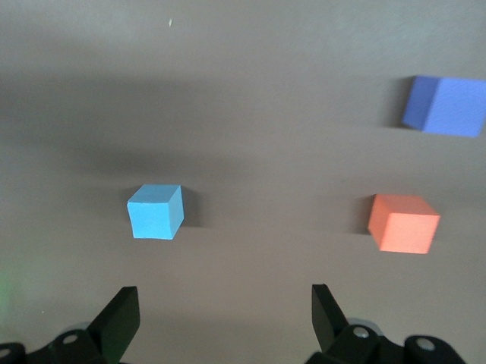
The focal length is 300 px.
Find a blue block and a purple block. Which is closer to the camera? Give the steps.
Blue block: pixel (156, 211), depth: about 40.6 cm
Purple block: pixel (445, 105), depth: about 32.0 cm
Depths: 32.0 < 40.6
Closer to the camera: purple block
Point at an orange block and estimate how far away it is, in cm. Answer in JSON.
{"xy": [402, 223], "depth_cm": 38.2}
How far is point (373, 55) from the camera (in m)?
0.36
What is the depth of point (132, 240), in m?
0.50
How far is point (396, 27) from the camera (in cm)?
34.3
